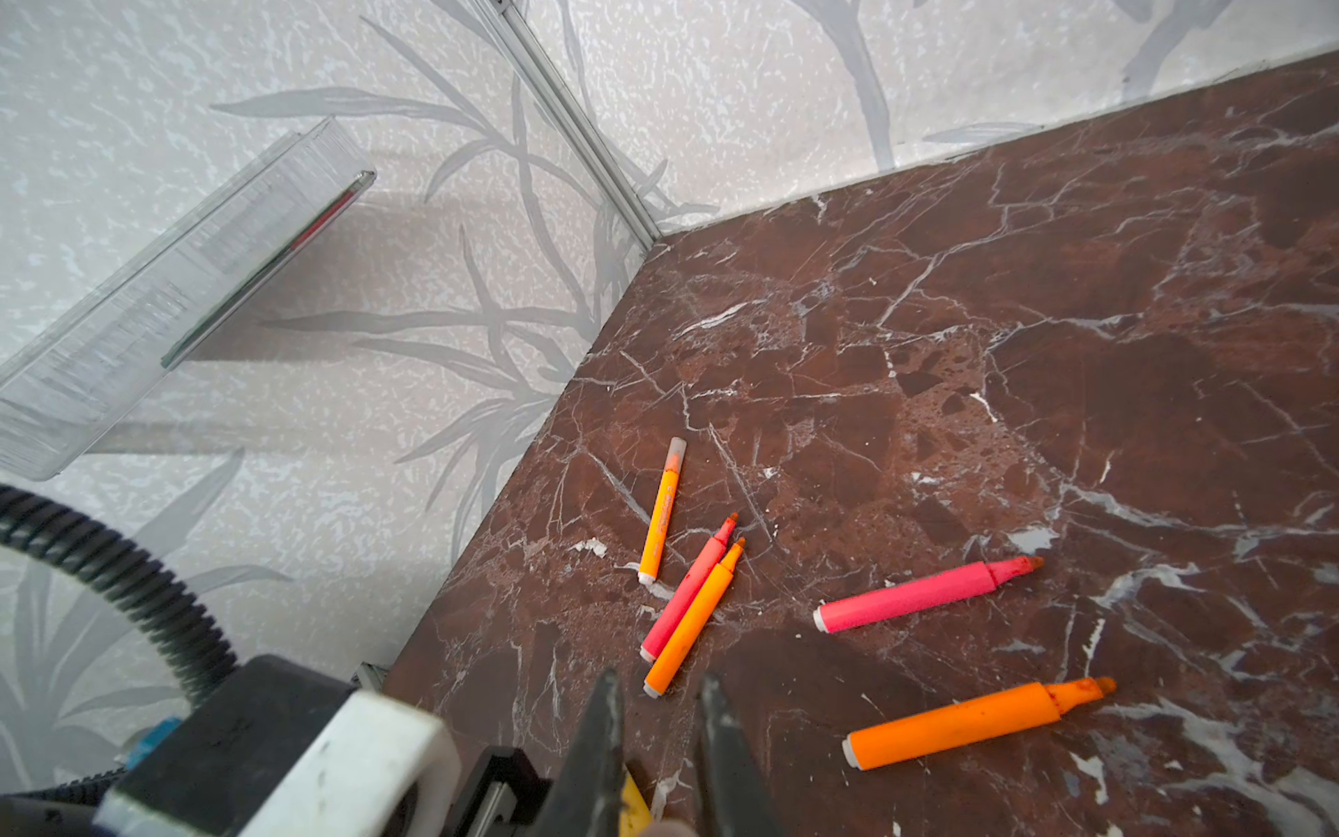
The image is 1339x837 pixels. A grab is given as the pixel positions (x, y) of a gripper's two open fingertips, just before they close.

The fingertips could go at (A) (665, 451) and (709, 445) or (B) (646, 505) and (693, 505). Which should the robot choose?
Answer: B

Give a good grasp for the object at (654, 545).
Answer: [[645, 517], [690, 504]]

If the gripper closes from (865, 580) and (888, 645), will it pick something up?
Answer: Yes

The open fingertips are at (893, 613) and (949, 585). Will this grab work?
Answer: No

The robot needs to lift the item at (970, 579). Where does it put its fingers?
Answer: [[909, 571], [934, 631]]

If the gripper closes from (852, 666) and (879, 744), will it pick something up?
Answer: No

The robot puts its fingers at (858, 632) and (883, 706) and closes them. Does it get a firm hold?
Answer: No

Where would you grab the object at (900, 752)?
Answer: [[950, 681], [994, 772]]

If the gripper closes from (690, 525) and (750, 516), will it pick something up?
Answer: No

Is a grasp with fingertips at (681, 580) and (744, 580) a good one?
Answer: Yes

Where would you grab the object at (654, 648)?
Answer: [[686, 548], [762, 587]]

